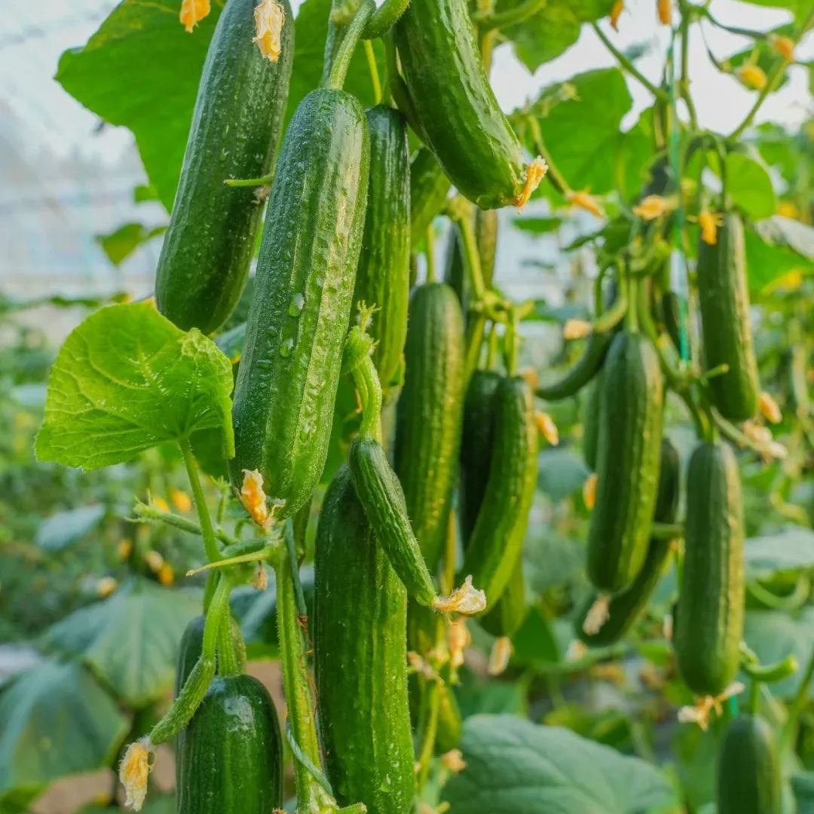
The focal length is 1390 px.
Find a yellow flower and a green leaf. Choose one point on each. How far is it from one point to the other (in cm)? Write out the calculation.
Yellow flower: at (531, 181), depth ≈ 52.9 cm
Green leaf: at (132, 387), depth ≈ 50.9 cm
Gap across the image ≈ 16.8 cm
Depth gap = 52.9 - 50.9 = 2.0 cm
Total distance = sqrt(gap across the image^2 + depth gap^2) = sqrt(16.8^2 + 2.0^2) = 16.9 cm
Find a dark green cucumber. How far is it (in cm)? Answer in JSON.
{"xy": [302, 299], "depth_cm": 49.3}
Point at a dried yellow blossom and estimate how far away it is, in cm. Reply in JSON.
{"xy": [136, 772], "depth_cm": 50.4}
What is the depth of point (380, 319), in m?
0.567
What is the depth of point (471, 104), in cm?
52.8
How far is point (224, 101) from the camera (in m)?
0.565
